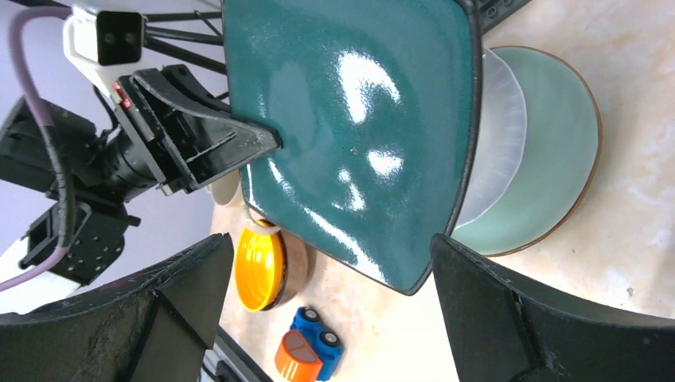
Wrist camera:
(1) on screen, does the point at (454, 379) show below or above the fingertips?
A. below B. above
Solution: A.
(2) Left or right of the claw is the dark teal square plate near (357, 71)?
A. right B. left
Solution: A.
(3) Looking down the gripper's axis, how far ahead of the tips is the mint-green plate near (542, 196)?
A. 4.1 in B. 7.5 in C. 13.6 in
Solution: A.
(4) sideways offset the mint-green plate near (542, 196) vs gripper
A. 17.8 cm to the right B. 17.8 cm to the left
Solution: A.
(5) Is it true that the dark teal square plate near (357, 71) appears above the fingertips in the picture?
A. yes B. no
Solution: A.
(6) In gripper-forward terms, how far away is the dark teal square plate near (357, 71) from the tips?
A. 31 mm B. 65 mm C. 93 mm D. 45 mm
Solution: C.
